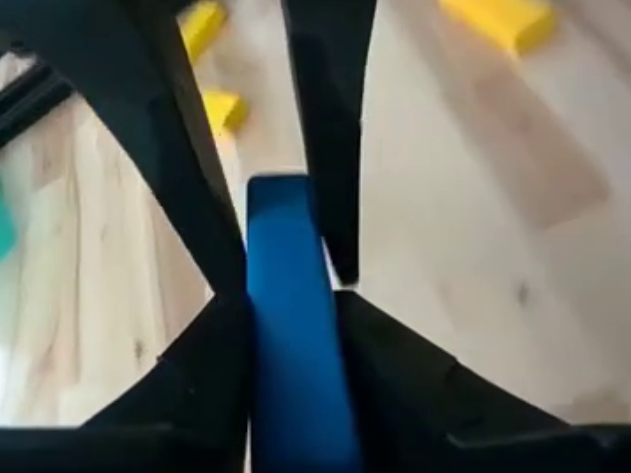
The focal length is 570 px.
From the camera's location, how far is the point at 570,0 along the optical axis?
33.5 centimetres

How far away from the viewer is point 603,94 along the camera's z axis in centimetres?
30.0

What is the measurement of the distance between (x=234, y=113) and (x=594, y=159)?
234 millimetres

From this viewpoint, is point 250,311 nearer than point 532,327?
Yes

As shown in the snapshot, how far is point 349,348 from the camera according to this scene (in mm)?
87

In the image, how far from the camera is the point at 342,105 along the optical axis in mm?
114

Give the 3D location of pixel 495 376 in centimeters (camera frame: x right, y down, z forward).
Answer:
(7.7, 6.1, 26.4)

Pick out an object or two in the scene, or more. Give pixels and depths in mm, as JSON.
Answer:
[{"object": "blue block", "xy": [290, 336], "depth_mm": 88}]

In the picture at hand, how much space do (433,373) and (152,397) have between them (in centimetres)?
3.5

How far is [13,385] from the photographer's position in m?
0.409

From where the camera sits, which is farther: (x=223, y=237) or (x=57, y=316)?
(x=57, y=316)

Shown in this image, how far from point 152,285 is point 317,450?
33.4 centimetres

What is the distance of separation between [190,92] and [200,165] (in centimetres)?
1.8

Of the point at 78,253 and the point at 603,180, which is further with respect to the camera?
the point at 78,253

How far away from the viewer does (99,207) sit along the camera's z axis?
1.498 feet

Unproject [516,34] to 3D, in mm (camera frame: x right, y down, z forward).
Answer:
(107, -110, 322)

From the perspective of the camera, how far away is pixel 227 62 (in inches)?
18.17

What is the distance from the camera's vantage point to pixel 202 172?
116mm
